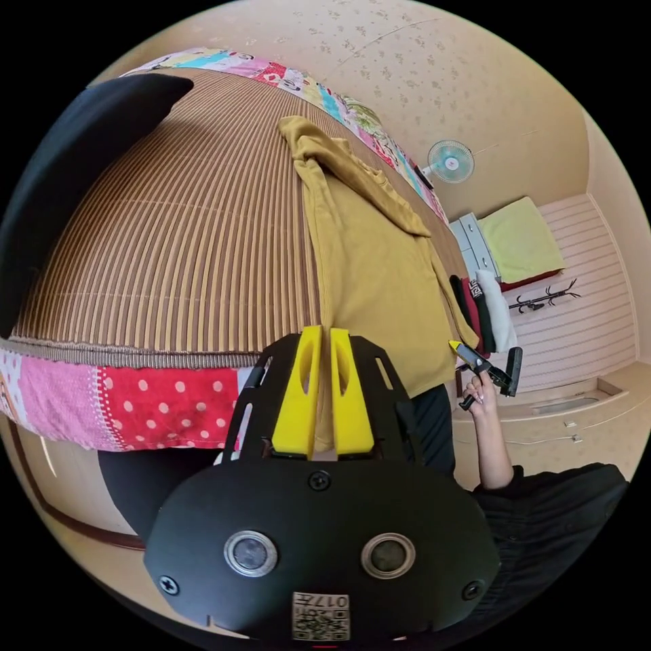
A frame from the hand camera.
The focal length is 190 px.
* **dist the spot at (x=380, y=273) to the spot at (x=481, y=234) (meters):** 2.172
* **distance from camera to the spot at (x=380, y=273) (meters):** 0.311
* **distance the spot at (x=241, y=295) to the spot at (x=419, y=342) (meters):** 0.317
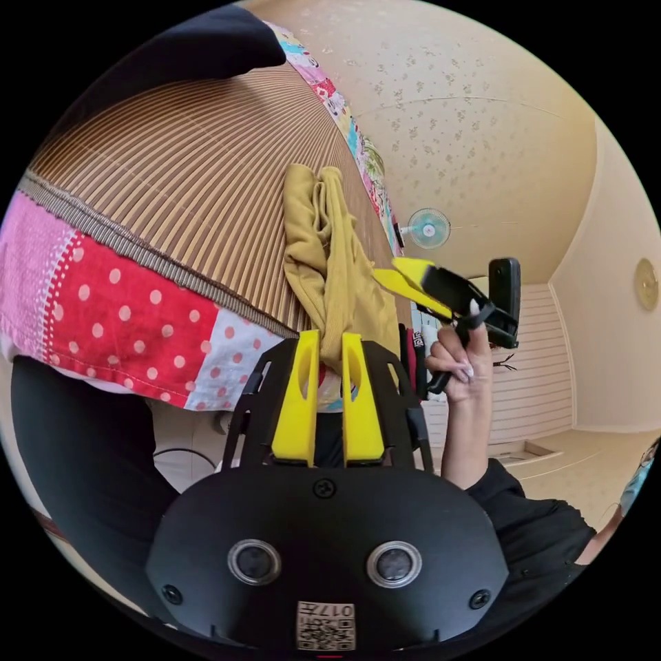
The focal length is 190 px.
* **dist the spot at (x=170, y=237) to the spot at (x=192, y=280) (meters):** 0.035
* **distance from camera to the spot at (x=228, y=390) (meters):** 0.150
* **distance the spot at (x=412, y=350) to the spot at (x=489, y=232) (meters):** 1.787
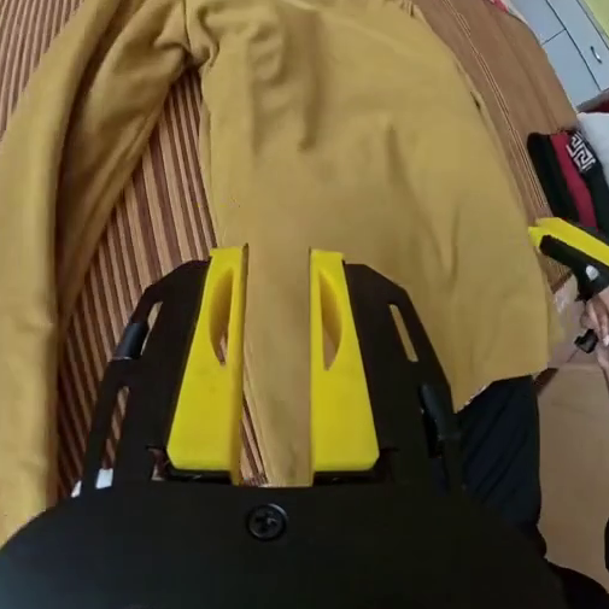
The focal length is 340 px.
* **dist the spot at (x=128, y=226) to the spot at (x=257, y=47) (meters):** 0.194
* **distance from camera to the spot at (x=520, y=390) (meters):** 0.461
* **distance the spot at (x=561, y=193) to the spot at (x=42, y=159) (meters):** 0.758
